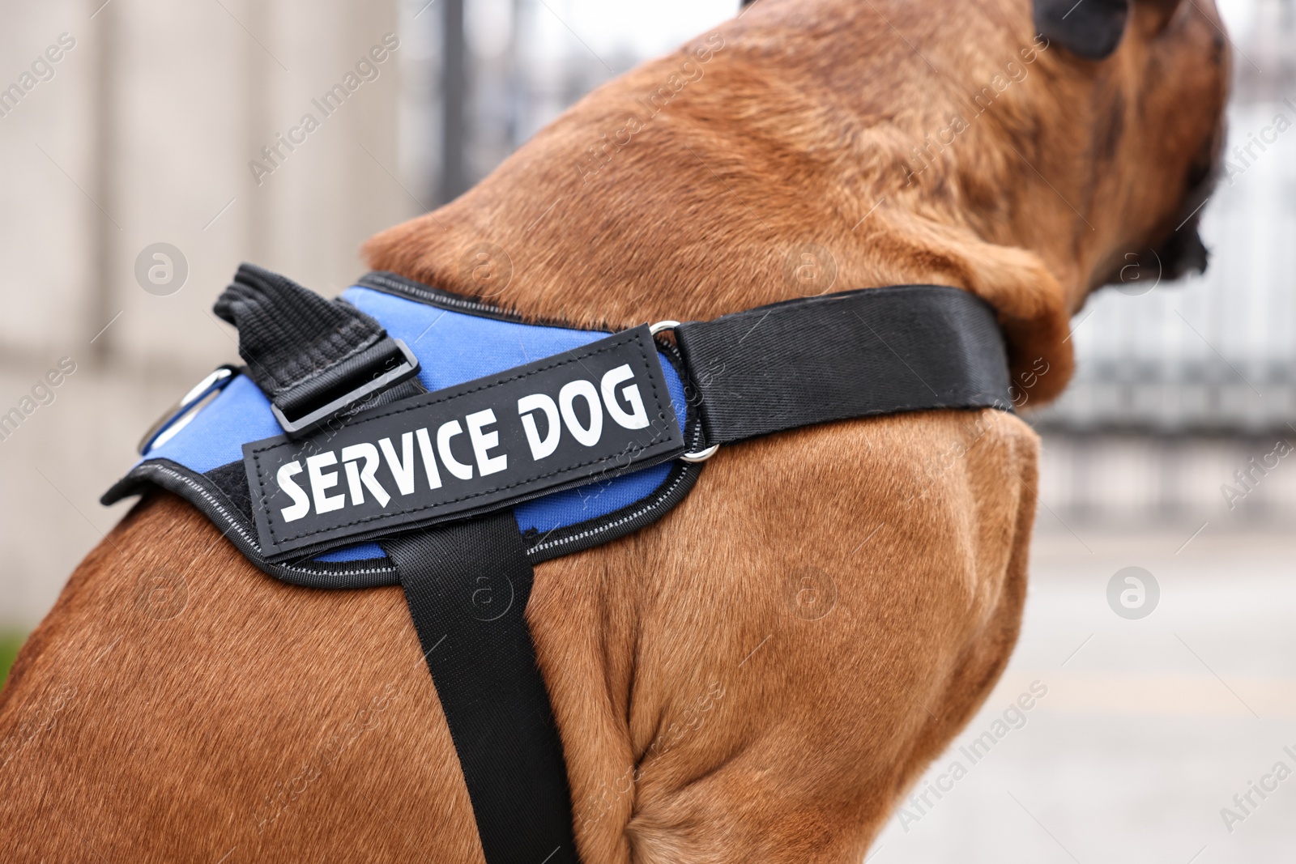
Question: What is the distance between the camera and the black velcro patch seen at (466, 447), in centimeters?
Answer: 49.7 centimeters.

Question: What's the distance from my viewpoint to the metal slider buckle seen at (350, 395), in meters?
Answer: 0.501 meters.

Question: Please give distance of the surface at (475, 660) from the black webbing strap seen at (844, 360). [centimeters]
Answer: 17.3 centimeters.

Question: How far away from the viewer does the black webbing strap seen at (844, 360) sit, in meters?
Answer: 0.517 meters.

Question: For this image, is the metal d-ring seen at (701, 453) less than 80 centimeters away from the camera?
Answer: Yes.

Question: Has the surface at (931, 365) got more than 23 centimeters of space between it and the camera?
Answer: Yes.

